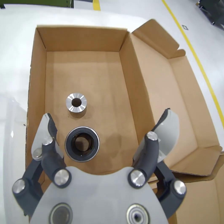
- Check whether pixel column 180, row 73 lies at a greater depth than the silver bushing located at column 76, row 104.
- Yes
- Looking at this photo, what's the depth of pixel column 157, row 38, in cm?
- It's roughly 26.7 centimetres from the lens.
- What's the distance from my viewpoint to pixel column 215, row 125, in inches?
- 42.4 inches, roughly.
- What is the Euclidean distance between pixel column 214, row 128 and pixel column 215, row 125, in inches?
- The distance is about 45.0 inches.
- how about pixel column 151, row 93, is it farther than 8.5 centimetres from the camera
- Yes
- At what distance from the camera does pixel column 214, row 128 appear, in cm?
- It's roughly 28.9 centimetres from the lens.
